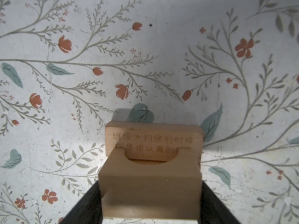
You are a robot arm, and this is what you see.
In this image, how far are the gripper's fingertips from the notched tan bar near 150,180 (centimeters)?
Answer:
2.3cm.
